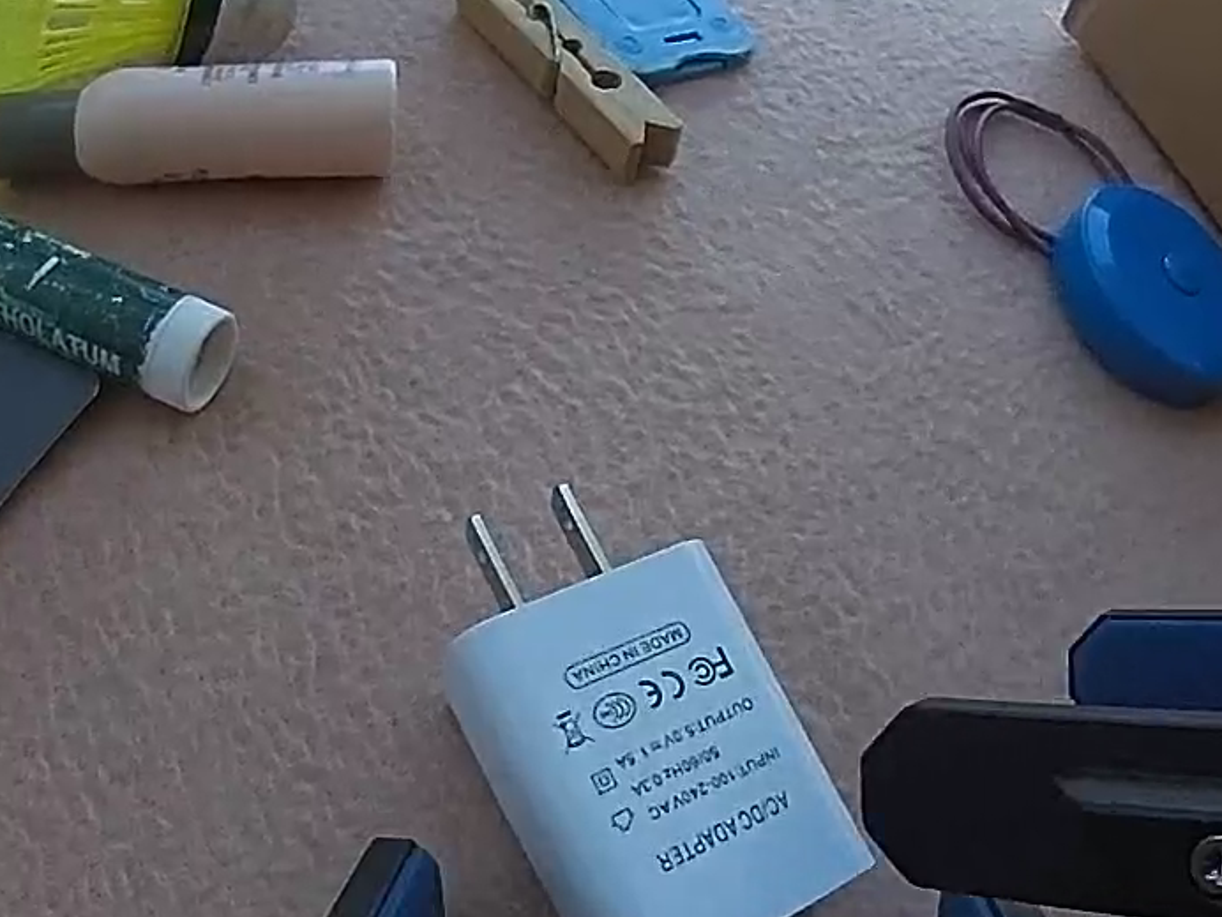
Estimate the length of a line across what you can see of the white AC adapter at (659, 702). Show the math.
Physical size ≈ 3.6 cm
Opposite edges: (494, 792), (759, 649)
Size in the image = sqrt((759 - 494)^2 + (792 - 649)^2) = 301 px
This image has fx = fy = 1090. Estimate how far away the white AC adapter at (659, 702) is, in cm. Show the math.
Distance = focal length * physical size / size in the image = 1090 * 3.6 / 301 = 13.0 cm
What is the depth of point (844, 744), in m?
0.15
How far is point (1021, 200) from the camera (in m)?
0.22
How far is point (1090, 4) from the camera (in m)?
0.24
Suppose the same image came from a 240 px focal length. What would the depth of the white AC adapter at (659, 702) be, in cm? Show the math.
Distance = focal length * physical size / size in the image = 240 * 3.6 / 301 = 2.9 cm
